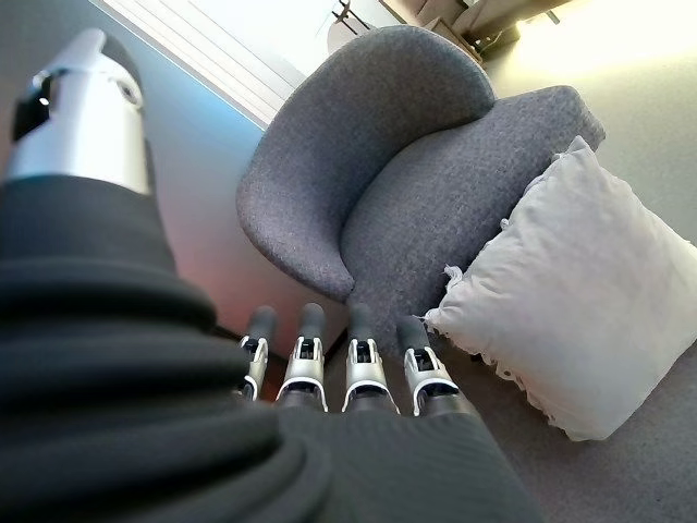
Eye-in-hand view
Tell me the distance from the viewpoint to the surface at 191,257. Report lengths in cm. I'd say 123.3 cm.
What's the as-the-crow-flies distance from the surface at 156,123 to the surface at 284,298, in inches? Around 31.2 in, point to point.
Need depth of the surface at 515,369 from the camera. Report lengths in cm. It's 59.0 cm away.
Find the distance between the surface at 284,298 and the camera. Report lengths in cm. 138.2 cm from the camera.
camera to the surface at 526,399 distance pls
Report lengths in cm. Around 70.9 cm.
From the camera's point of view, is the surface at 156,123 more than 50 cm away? Yep
